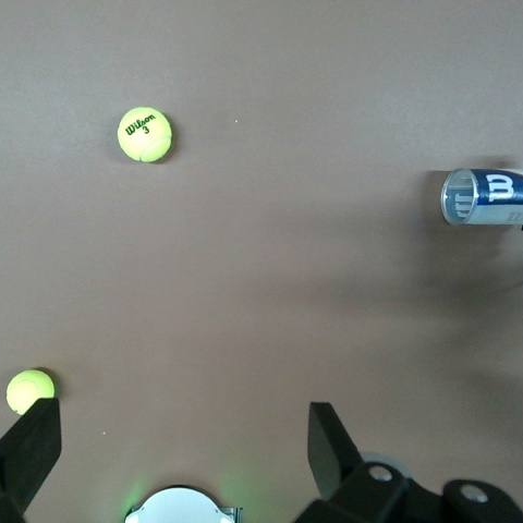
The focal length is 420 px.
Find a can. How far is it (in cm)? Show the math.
Location: (477, 196)
Endpoints: (499, 169), (499, 223)
Apparent size = 223 - 169 = 54 px
Real size ≈ 6.6 cm
Distance from the camera = focal length * real size / apparent size = 420 * 6.6 / 54 = 51.3 cm
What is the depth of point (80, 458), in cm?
70.4
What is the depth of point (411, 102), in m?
0.567
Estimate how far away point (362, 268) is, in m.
0.623
